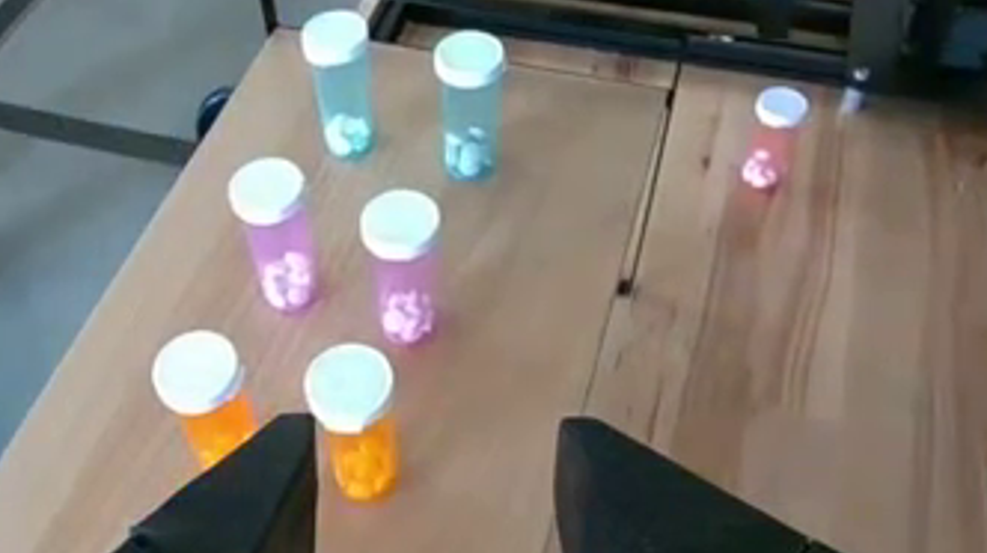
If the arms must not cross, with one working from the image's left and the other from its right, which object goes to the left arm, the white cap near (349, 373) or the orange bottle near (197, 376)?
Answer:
The orange bottle
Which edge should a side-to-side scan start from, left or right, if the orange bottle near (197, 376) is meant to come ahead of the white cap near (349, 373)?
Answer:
Left
